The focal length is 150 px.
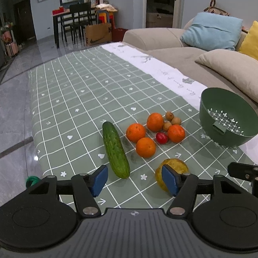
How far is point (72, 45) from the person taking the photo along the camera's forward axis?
2.427m

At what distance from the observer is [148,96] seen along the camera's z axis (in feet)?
1.564

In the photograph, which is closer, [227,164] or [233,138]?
[233,138]

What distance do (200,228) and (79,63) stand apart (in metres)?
0.813

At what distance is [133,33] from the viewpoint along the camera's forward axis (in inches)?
35.82

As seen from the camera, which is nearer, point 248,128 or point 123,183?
point 123,183

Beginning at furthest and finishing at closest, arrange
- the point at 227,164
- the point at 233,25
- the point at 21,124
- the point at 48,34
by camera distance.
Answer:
the point at 48,34 > the point at 21,124 > the point at 233,25 > the point at 227,164

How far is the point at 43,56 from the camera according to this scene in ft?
7.202

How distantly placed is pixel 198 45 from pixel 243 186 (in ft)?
3.372

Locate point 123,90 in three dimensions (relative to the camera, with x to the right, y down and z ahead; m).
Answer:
(-0.020, -0.133, 0.500)

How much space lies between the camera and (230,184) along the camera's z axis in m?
0.072

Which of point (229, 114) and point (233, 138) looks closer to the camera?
point (233, 138)

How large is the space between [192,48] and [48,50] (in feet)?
9.391

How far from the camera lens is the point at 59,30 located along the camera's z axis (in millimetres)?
3021

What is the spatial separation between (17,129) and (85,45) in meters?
2.008

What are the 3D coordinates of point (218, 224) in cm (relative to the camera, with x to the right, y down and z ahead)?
(3.7, 3.9, 4.3)

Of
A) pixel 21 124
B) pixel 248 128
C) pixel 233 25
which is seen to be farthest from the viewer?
pixel 21 124

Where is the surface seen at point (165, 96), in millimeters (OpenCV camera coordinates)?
(121, -109, 478)

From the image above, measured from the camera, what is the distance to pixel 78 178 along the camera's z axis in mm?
93

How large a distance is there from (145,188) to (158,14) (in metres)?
3.813

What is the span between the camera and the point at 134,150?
339 millimetres

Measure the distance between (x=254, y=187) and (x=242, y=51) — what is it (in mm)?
1072

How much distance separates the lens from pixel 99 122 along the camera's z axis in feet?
1.311
